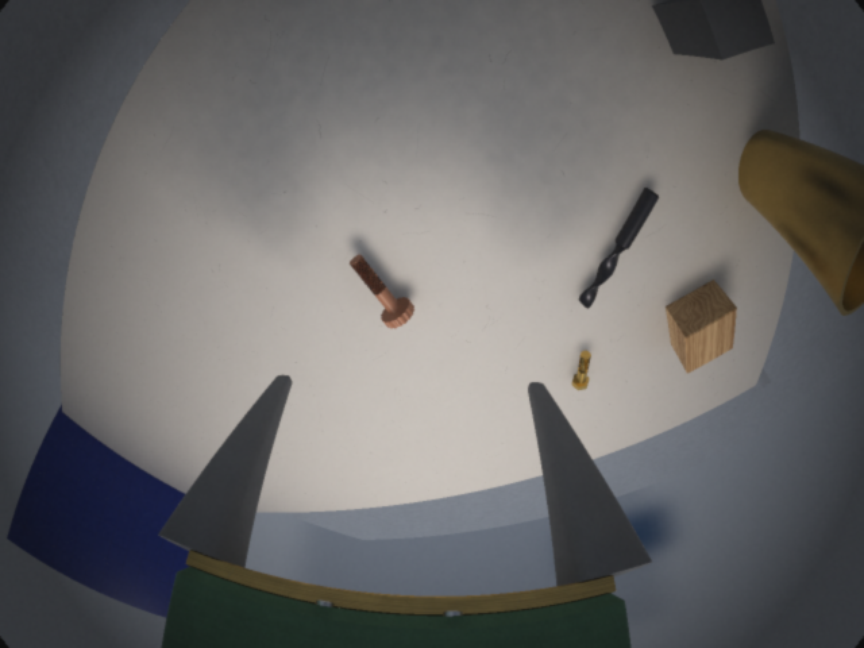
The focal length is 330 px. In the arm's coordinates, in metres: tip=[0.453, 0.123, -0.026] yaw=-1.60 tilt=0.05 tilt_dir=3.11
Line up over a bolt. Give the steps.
Bolt: pixel (393, 308)
Where the gripper would land: (414, 292)
Error right in the image ≈ -0.010 m
Error up in the image ≈ -0.001 m
Image right, in the arm's axes = (cos(yaw), sin(yaw)) = (cos(-1.60), sin(-1.60)) = (-0.029, -1.000)
Image up, in the arm's axes = (-sin(yaw), cos(yaw)) = (1.000, -0.029)
Move = error right × image right + error up × image up = -0.010 × (-0.029, -1.000) + (-0.001) × (1.000, -0.029) = (-0.001, 0.010) m
Target = tip + move = (0.453, 0.123) + (-0.001, 0.010) = (0.452, 0.133) m
Length of the move = √((-0.001)² + 0.010²) = 0.010 m
Lined up already (within 0.02 m)? 0.010 < 0.02, so yes
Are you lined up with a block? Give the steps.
Block: pixel (701, 326)
Where the gripper would land: (414, 292)
Error right in the image ≈ 0.181 m
Error up in the image ≈ 0.006 m (as if seen from straight overhead; perspective puts the point's pixel below the landing spot)
Image right, in the arm's axes = (cos(yaw), sin(yaw)) = (cos(-1.60), sin(-1.60)) = (-0.029, -1.000)
Image up, in the arm's axes = (-sin(yaw), cos(yaw)) = (1.000, -0.029)
Move = error right × image right + error up × image up = 0.181 × (-0.029, -1.000) + 0.006 × (1.000, -0.029) = (0.001, -0.181) m
Target = tip + move = (0.453, 0.123) + (0.001, -0.181) = (0.454, -0.058) m
Length of the move = √(0.001² + (-0.181)²) = 0.181 m
Lined up (within 0.02 m)? 0.181 ≥ 0.02, so no
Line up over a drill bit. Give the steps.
Drill bit: pixel (621, 242)
Where the gripper would land: (414, 292)
Error right in the image ≈ 0.109 m
Error up in the image ≈ 0.044 m
Image right, in the arm's axes = (cos(yaw), sin(yaw)) = (cos(-1.60), sin(-1.60)) = (-0.029, -1.000)
Image up, in the arm's axes = (-sin(yaw), cos(yaw)) = (1.000, -0.029)
Move = error right × image right + error up × image up = 0.109 × (-0.029, -1.000) + 0.044 × (1.000, -0.029) = (0.041, -0.110) m
Target = tip + move = (0.453, 0.123) + (0.041, -0.110) = (0.494, 0.013) m
Length of the move = √(0.041² + (-0.110)²) = 0.117 m
Lined up already (within 0.02 m)? 0.117 ≥ 0.02, so no
